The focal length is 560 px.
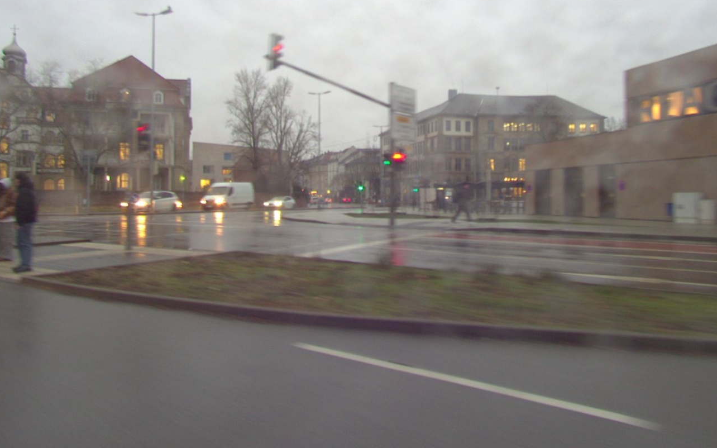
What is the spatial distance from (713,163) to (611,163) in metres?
6.11

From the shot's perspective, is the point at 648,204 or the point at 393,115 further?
the point at 648,204

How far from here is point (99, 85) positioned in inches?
2922

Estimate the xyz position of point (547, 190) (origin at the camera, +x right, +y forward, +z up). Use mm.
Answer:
(12036, 35365, 2084)

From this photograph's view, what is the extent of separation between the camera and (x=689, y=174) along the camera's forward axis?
24682 mm

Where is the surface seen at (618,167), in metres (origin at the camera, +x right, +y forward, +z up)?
(13.58, 28.82, 2.88)

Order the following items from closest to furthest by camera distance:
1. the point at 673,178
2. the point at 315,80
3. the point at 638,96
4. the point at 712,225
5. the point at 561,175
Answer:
the point at 315,80
the point at 712,225
the point at 673,178
the point at 638,96
the point at 561,175

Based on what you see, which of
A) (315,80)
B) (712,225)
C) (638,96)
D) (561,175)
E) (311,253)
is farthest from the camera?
(561,175)

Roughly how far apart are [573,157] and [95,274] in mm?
28729

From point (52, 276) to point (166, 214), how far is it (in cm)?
2628

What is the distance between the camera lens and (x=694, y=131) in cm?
2432

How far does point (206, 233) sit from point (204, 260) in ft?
28.6

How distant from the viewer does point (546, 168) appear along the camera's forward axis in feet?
114

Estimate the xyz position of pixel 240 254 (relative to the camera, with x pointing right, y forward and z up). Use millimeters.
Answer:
(-2552, 12156, -625)

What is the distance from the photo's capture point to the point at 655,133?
1039 inches

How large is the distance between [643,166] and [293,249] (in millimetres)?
20667

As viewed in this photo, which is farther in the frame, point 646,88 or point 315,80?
point 646,88

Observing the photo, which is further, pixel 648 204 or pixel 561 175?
pixel 561 175

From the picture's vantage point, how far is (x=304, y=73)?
759 inches

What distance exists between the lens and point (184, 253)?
44.6ft

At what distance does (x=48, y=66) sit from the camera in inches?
2812

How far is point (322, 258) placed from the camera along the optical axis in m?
11.4

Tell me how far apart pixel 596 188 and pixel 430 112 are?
12132 millimetres
